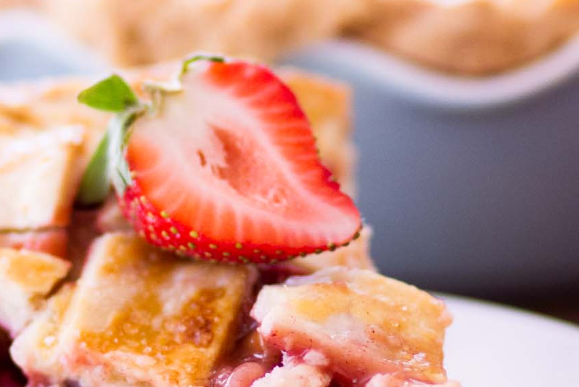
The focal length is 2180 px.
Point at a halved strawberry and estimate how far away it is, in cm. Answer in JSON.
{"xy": [222, 166], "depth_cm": 29.7}
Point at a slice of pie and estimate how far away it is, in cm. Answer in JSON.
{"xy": [158, 323], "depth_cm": 29.3}
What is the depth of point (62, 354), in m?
0.294
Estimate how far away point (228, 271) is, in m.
0.297
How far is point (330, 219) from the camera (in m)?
0.294
